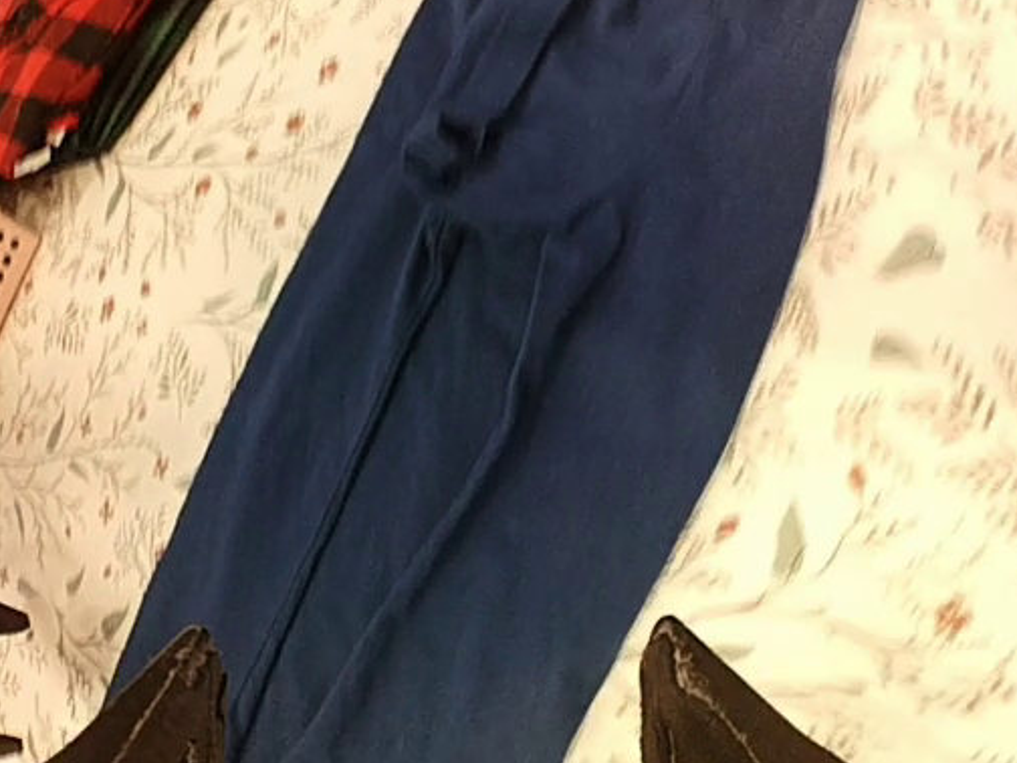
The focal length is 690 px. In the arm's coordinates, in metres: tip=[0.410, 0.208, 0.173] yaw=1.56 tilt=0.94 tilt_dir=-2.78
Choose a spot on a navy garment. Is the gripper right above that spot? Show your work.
Navy garment: pixel (473, 432)
Where the gripper would land: (628, 608)
Gap right in the picture: about -0.058 m
Gap up in the picture: about 0.073 m
Picture right, in the arm's axes = (cos(yaw), sin(yaw)) = (cos(1.56), sin(1.56)) = (0.011, 1.000)
Picture up, in the arm's axes = (-sin(yaw), cos(yaw)) = (-1.000, 0.011)
Move = gap right * picture right + gap up * picture up = -0.058 * (0.011, 1.000) + 0.073 * (-1.000, 0.011) = (-0.074, -0.057) m
Goal = tip + move = (0.410, 0.208) + (-0.074, -0.057) = (0.336, 0.151) m
Distance to move = sqrt((-0.074)^2 + (-0.057)^2) = 0.093 m
Lined up (within 0.02 m)? 0.093 >= 0.02, so no
